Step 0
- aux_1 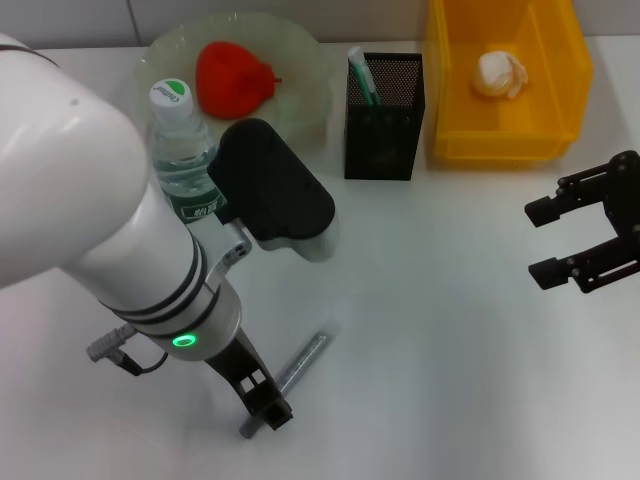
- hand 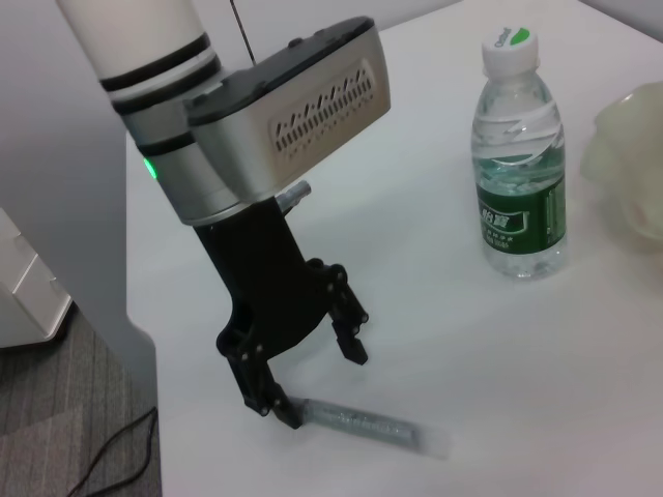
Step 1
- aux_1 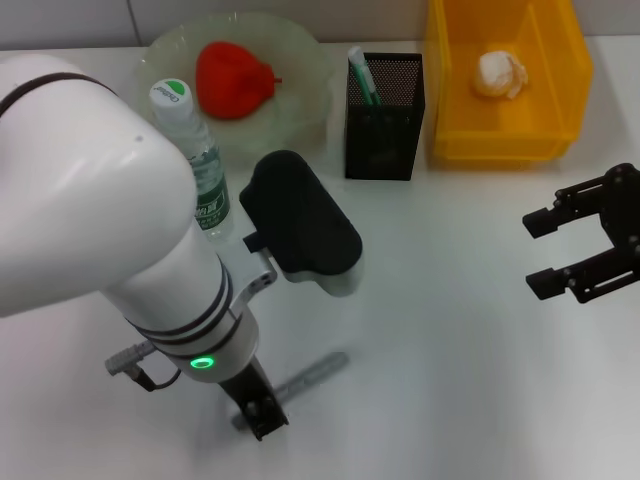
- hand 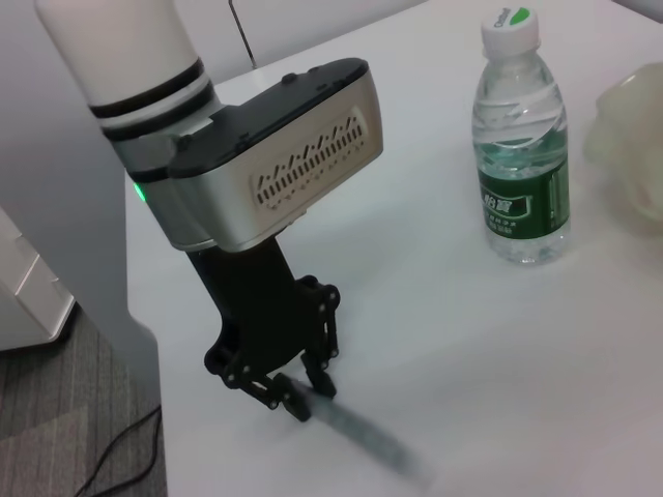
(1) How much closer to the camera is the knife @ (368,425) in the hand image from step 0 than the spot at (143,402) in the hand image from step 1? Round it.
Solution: 42 inches.
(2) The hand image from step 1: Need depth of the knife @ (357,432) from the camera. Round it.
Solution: 16 inches.
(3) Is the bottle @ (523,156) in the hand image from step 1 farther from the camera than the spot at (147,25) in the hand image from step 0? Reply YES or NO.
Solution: YES.
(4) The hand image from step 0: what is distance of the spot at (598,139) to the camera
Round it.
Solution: 19 inches.
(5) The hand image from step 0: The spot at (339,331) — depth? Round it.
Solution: 17 inches.
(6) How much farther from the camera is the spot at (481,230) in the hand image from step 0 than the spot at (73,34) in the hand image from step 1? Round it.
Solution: 8 inches.
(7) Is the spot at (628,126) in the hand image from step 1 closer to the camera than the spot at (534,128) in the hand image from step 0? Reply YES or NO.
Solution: NO.
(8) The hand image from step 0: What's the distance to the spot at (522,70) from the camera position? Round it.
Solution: 15 inches.
